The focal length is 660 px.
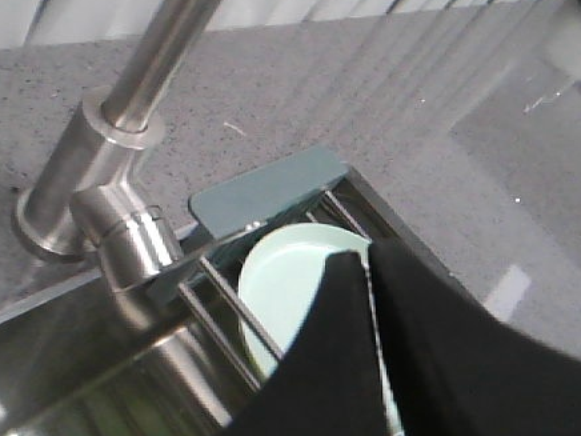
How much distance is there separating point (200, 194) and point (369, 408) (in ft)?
1.325

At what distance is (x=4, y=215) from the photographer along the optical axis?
0.367 m

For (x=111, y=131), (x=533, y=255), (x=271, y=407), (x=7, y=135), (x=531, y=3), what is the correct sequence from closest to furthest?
(x=271, y=407) < (x=111, y=131) < (x=7, y=135) < (x=533, y=255) < (x=531, y=3)

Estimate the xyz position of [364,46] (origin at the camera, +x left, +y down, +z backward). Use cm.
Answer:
(-9.1, -21.0, -78.0)

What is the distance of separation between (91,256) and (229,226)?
103 millimetres

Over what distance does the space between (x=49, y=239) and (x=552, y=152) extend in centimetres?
70.7

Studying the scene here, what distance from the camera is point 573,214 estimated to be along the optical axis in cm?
77.9

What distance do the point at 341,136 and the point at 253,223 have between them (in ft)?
0.614

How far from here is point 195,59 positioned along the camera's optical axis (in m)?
0.562

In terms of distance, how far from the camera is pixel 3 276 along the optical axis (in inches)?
13.67

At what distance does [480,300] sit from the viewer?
57.2cm

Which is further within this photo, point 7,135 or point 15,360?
point 7,135

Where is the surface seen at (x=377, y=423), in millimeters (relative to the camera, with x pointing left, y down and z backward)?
(-8, 19, -64)

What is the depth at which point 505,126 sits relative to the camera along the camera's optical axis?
0.848 m

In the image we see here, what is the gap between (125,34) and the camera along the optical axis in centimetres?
50.4

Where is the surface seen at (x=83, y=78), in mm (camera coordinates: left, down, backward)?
(147, -100, -464)

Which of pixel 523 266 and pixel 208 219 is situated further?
pixel 523 266

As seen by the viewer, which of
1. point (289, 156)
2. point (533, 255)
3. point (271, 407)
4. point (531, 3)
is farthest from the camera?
point (531, 3)

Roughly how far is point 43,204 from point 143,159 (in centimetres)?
7.3

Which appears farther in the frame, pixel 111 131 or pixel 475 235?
pixel 475 235

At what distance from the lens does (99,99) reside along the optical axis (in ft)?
1.098

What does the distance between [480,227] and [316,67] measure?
236 mm

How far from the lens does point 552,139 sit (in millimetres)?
899
